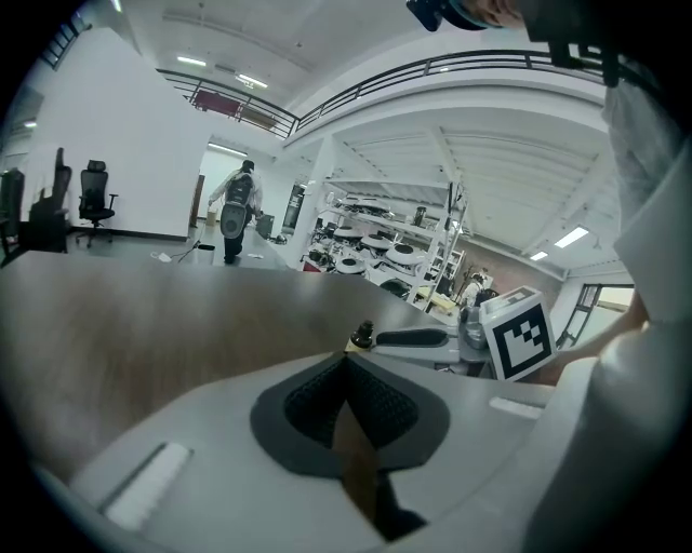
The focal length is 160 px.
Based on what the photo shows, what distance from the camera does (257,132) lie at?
3.060 meters

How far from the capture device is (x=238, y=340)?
193mm

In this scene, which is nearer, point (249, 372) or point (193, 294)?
point (249, 372)

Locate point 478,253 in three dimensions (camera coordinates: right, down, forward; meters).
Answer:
(4.506, -0.699, 4.626)

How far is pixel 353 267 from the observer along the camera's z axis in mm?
1959

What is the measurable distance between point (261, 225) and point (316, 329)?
5.790 m

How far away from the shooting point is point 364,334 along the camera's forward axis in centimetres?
20.3

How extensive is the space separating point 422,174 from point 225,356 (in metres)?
3.876

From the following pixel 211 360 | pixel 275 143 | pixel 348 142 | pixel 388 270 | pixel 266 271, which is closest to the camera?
pixel 211 360

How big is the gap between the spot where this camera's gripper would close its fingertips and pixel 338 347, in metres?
0.165

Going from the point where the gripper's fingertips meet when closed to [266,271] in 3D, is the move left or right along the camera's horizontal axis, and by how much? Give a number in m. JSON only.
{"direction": "left", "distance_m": 0.235}

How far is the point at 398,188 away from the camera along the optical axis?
62.78 inches

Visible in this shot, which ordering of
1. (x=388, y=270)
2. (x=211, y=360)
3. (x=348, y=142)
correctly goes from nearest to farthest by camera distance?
(x=211, y=360), (x=388, y=270), (x=348, y=142)

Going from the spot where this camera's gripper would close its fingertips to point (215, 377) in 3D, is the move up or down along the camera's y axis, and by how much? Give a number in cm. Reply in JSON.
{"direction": "down", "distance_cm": 5.9}

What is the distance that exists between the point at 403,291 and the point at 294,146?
3.909 metres

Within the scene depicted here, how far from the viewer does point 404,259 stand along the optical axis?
4.459 feet

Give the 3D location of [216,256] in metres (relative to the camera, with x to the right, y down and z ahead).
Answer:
(-2.041, -0.277, 2.205)

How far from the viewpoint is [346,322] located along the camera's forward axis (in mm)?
343

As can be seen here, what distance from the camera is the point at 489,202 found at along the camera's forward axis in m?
2.596

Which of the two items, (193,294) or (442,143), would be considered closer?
(193,294)

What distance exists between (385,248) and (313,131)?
2.815m

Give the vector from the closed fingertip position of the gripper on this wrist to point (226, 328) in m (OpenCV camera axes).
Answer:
(-0.182, 0.028, 0.093)

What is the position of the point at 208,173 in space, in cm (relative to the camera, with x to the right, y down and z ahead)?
(-388.0, -285.6, 337.8)

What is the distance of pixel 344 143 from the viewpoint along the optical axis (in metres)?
2.731

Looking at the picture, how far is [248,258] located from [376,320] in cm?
282.5

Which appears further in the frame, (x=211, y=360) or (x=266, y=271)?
(x=266, y=271)

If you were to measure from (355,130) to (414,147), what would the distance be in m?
0.993
